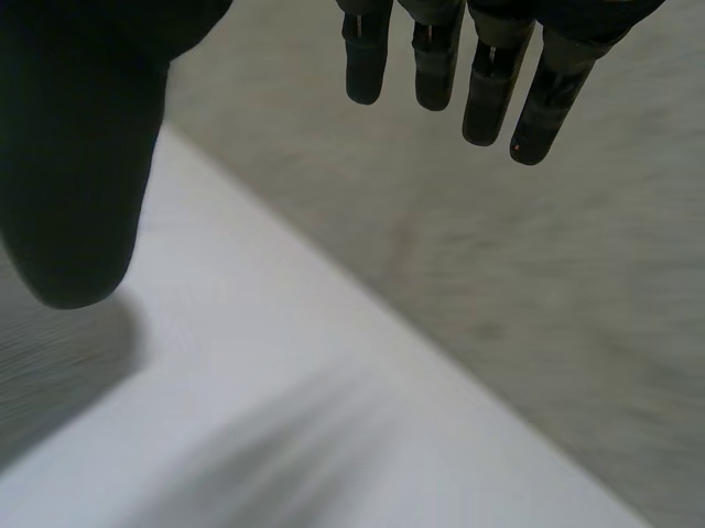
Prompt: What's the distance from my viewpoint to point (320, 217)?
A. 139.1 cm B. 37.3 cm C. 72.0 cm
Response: C. 72.0 cm

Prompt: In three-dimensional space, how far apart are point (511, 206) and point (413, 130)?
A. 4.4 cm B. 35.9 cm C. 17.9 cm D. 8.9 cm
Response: C. 17.9 cm

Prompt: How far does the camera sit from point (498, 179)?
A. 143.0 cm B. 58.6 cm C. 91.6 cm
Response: B. 58.6 cm

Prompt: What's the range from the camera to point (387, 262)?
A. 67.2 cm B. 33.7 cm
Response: A. 67.2 cm

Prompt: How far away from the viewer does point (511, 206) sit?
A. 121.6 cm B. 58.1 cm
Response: B. 58.1 cm

